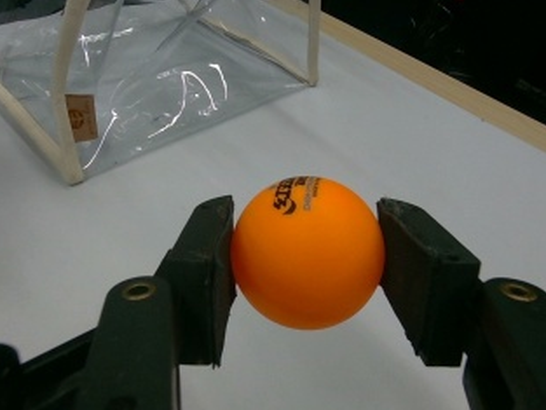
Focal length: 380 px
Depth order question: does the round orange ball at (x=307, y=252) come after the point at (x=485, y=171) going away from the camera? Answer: no
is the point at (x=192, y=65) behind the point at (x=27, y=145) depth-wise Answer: yes
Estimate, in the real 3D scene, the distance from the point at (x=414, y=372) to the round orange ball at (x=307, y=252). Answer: 15.8 cm
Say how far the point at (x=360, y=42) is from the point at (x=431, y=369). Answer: 45.0 cm
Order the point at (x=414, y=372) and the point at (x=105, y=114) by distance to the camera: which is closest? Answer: the point at (x=414, y=372)
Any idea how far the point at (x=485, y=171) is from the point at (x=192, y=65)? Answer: 29.4 cm
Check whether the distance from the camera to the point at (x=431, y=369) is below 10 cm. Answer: no
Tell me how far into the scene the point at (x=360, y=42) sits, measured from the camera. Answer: 52.1 cm
